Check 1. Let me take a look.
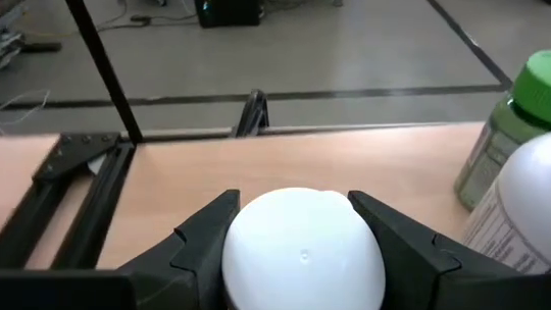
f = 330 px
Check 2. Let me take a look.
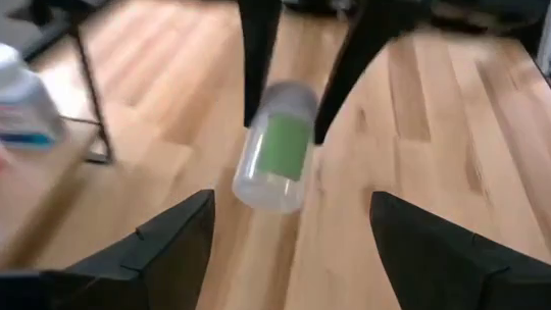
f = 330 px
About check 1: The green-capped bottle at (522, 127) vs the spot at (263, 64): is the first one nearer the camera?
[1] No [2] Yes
[2]
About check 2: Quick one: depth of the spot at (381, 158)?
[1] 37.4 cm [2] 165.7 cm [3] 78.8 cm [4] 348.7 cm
[1]
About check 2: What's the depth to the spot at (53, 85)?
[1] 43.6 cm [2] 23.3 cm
[1]
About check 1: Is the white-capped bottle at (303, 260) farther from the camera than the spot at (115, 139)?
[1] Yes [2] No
[2]
